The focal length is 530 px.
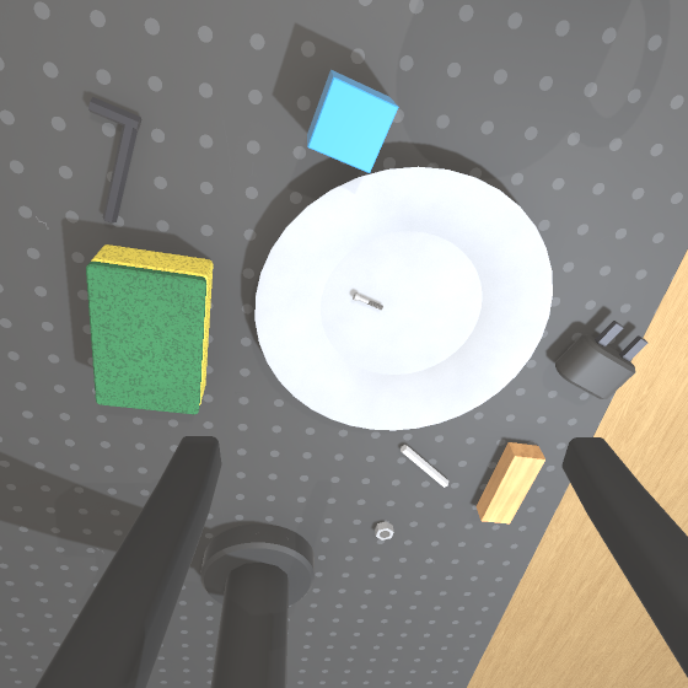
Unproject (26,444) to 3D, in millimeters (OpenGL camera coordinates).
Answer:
(-213, -67, -357)

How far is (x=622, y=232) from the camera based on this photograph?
0.299 metres

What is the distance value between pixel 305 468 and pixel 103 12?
0.952ft

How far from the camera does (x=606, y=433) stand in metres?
1.636

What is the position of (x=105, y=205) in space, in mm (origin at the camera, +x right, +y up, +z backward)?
(-123, 71, -274)

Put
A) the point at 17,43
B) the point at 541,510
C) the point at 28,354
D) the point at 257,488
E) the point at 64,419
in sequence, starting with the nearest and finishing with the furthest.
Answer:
the point at 17,43 → the point at 28,354 → the point at 64,419 → the point at 257,488 → the point at 541,510

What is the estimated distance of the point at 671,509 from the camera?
1852 millimetres

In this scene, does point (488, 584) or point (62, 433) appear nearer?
point (62, 433)

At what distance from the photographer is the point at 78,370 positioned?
327mm

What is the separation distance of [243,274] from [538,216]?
16.6 cm

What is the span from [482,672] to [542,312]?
2.622m

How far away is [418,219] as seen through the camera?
0.918 ft

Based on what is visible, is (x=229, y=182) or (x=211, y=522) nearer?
(x=229, y=182)

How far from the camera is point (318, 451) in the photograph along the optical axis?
0.376 meters

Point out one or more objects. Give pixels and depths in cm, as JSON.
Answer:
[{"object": "bolt", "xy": [367, 301], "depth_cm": 30.5}, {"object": "plate", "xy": [428, 285], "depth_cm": 30.6}, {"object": "sponge", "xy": [149, 328], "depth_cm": 28.2}, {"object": "block", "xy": [510, 482], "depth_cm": 38.3}, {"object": "charger", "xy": [598, 363], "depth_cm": 32.2}, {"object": "hex key", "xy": [122, 152], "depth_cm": 25.5}]

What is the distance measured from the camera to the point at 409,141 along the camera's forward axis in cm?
26.6

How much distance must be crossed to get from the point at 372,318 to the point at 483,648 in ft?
1.334

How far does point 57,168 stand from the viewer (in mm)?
263
